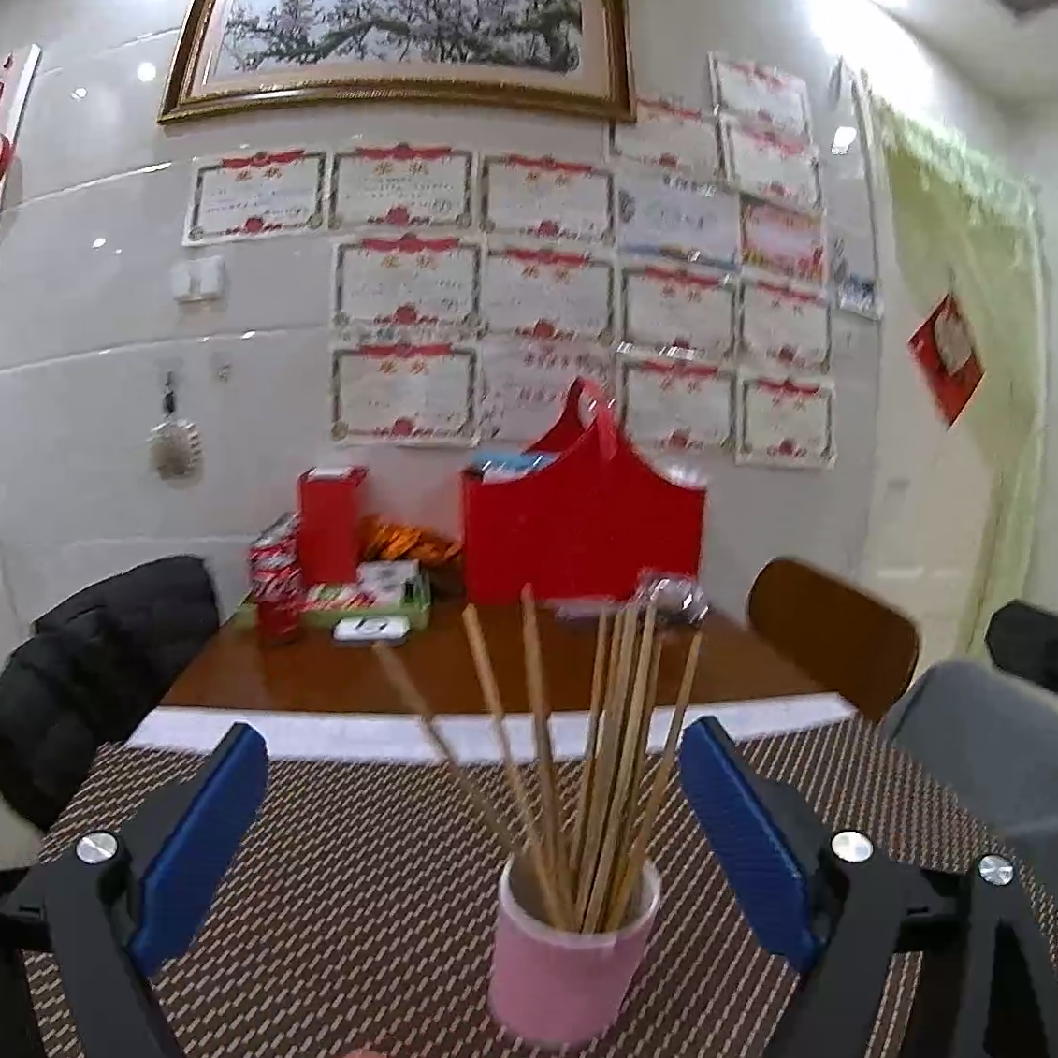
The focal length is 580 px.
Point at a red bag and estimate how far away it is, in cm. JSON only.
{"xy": [584, 528], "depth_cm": 91.0}
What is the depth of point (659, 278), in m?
0.993
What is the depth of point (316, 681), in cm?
66.5
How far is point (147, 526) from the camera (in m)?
1.040
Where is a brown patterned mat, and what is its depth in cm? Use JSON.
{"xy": [336, 902], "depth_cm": 34.9}
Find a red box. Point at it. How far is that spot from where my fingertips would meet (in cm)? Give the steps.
Where the fingertips would meet: pixel (469, 722), depth ≈ 13.1 cm
Red box: pixel (331, 523), depth ≈ 93.4 cm
Ahead = object depth - fingertip depth = 93.4 - 13.1 = 80.3 cm
Right of the fingertips ≈ -23.0 cm
Down from the fingertips ≈ -11.6 cm
Total distance = √(ahead² + right² + down²) = √(80.3² + (-23.0)² + (-11.6)²) = 84.3 cm
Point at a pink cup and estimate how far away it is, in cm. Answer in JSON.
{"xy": [572, 972], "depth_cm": 21.9}
